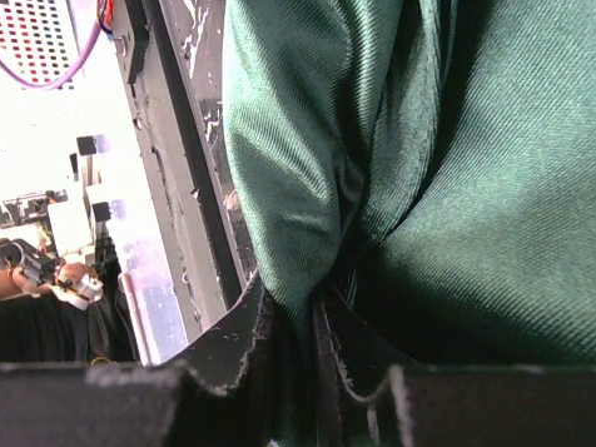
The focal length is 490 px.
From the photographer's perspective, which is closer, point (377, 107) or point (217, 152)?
point (377, 107)

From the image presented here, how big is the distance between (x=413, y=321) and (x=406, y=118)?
49 millimetres

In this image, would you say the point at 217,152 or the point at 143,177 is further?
the point at 143,177

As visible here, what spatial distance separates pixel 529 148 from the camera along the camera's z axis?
0.266 feet

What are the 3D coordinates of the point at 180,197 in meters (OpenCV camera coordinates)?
(-0.075, -0.017, 0.313)

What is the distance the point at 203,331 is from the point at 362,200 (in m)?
0.235

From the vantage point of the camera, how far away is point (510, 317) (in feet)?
0.305

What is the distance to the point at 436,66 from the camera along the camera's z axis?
0.302 feet

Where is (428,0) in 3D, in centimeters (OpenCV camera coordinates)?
(2.4, -4.1, 8.9)

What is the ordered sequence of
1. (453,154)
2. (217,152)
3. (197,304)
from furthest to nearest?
(197,304) → (217,152) → (453,154)

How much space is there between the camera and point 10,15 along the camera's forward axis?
0.617 metres

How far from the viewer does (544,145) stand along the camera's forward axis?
0.257 ft

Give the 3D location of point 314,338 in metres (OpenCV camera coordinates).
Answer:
(0.004, 0.027, 0.116)

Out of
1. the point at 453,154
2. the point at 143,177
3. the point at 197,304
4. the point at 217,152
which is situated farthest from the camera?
the point at 143,177

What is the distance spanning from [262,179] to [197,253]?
0.198 meters

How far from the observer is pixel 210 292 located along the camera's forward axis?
29.6 cm

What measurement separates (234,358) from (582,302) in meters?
0.057

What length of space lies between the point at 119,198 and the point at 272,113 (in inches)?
20.88

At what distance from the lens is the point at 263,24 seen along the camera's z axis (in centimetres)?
10.8

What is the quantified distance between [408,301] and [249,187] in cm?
4.7

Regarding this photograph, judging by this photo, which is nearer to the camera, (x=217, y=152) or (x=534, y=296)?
(x=534, y=296)

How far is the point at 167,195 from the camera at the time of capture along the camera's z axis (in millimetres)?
338

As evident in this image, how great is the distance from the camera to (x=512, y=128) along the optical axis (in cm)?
8.3
